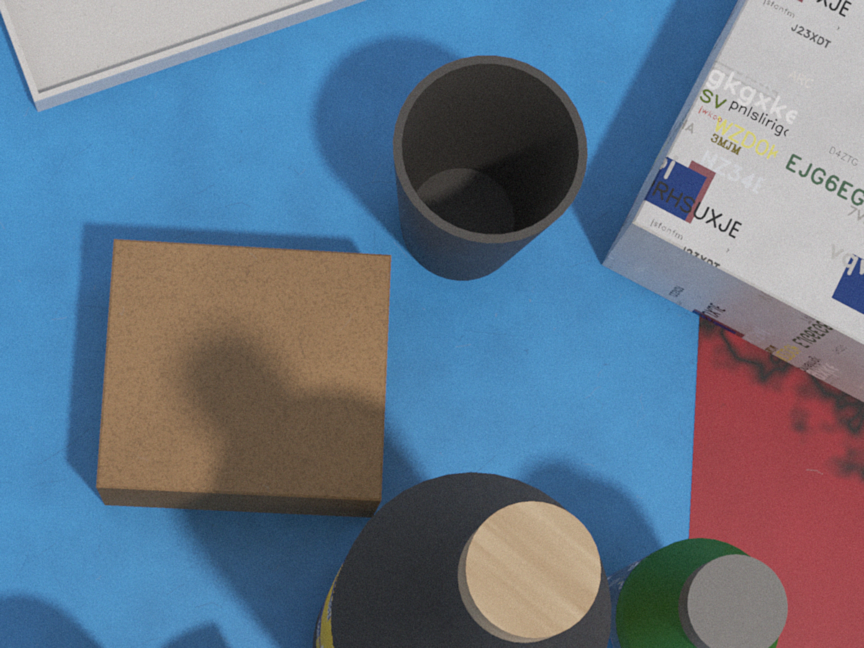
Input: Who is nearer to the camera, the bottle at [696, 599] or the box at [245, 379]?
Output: The bottle
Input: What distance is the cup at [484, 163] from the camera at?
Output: 77.3 centimeters
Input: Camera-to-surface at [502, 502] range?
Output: 54.4 centimeters
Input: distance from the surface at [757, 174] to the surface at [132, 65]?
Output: 23.5 centimeters
